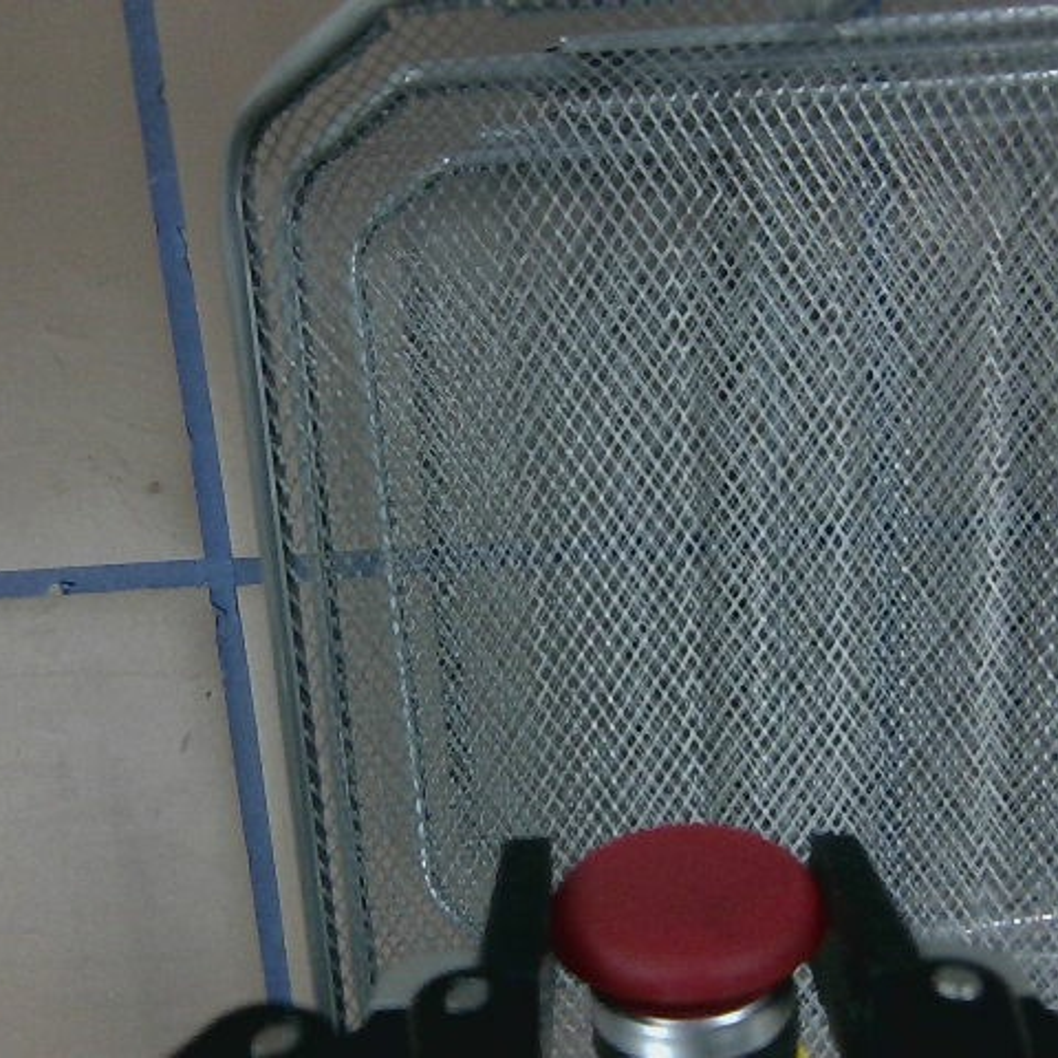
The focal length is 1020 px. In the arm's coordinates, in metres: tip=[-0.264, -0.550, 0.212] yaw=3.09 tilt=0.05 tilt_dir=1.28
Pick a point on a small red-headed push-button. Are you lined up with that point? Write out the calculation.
Small red-headed push-button: at (686, 918)
Where the gripper would land: (681, 905)
Error right in the image ≈ -0.001 m
Error up in the image ≈ 0.012 m
Image right, in the arm's axes = (cos(yaw), sin(yaw)) = (cos(3.09), sin(3.09)) = (-0.999, 0.052)
Image up, in the arm's axes = (-sin(yaw), cos(yaw)) = (-0.052, -0.999)
Move = error right · image right + error up · image up = -0.001 · (-0.999, 0.052) + 0.012 · (-0.052, -0.999) = (0.000, -0.012) m
Target = tip + move = (-0.264, -0.550) + (0.000, -0.012) = (-0.264, -0.562) m
Distance to move = √(0.000² + (-0.012)²) = 0.012 m
Lined up (within 0.02 m)? 0.012 < 0.02, so yes
